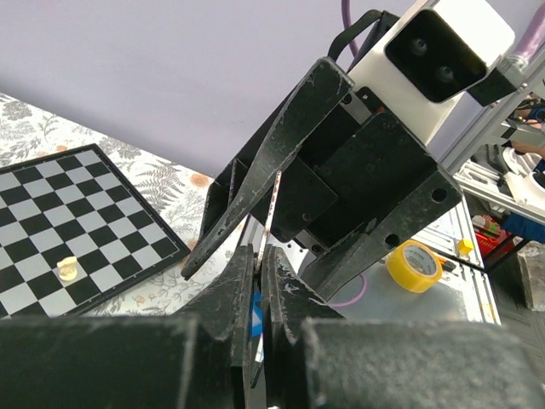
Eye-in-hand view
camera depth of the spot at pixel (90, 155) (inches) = 28
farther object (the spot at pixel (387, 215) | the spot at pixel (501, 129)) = spot at pixel (501, 129)
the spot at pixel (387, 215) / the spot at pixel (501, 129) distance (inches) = 27
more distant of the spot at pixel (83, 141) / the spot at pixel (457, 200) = spot at pixel (83, 141)
